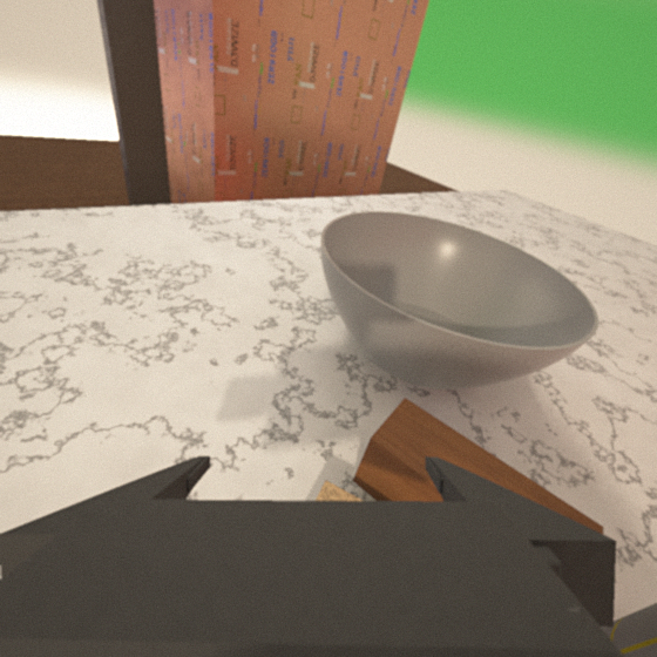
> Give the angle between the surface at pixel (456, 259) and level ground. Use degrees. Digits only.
64
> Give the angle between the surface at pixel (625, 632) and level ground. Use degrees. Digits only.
90
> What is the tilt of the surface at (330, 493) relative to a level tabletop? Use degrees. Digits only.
0
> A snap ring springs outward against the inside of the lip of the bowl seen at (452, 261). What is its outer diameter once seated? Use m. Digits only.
0.238
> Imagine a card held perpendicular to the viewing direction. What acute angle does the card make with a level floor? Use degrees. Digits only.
54
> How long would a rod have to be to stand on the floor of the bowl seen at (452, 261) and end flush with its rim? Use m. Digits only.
0.092
